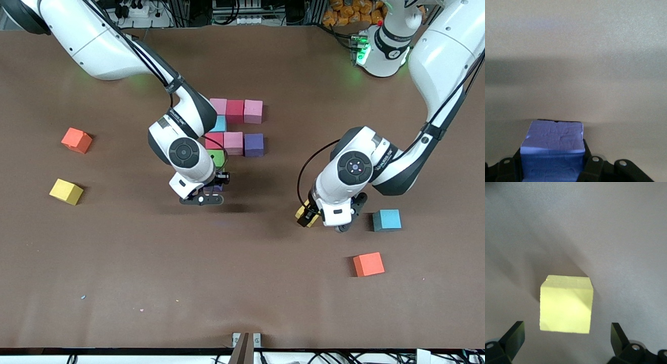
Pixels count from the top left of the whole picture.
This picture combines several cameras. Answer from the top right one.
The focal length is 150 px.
Q: By how much does the camera's distance to the spot at (634, 114) exceed its distance to the purple cube at (553, 145) in centimetres? Return JSON.
A: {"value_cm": 5.4}
Q: What depth would a depth sensor at the camera report for the spot at (650, 103) in centimetres? Return JSON.
A: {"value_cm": 17.2}
Q: How far away does the spot at (583, 132) sit from the point where this was shot in centimetres? Return JSON.
A: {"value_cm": 17.9}
Q: At what distance from the camera does the spot at (519, 70) appear in centimetres? Return JSON.
A: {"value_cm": 15.8}
Q: Find the distance between the spot at (634, 114) and the purple cube at (553, 145). (in centimetres) Return JSON.
A: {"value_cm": 10.4}
Q: What's the distance from my viewpoint to the spot at (509, 24) in centimetres? Return JSON.
A: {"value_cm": 14.5}
Q: Give me the depth of the spot at (600, 144). (in centimetres) Return JSON.
A: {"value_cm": 18.4}
Q: distance from camera to the spot at (594, 96) in centimetres? Return JSON.
A: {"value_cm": 16.8}
